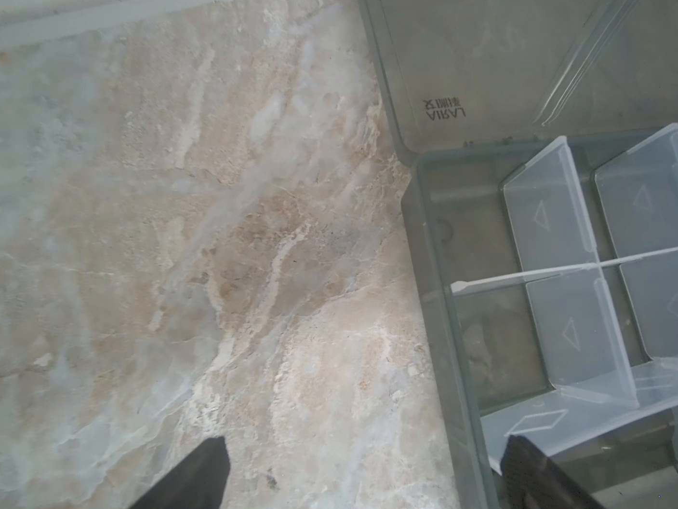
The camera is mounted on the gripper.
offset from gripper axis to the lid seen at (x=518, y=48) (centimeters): right by 12 / up by 12
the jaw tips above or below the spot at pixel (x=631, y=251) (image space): below
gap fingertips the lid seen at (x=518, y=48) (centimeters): 28
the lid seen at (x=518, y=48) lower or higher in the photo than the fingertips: higher
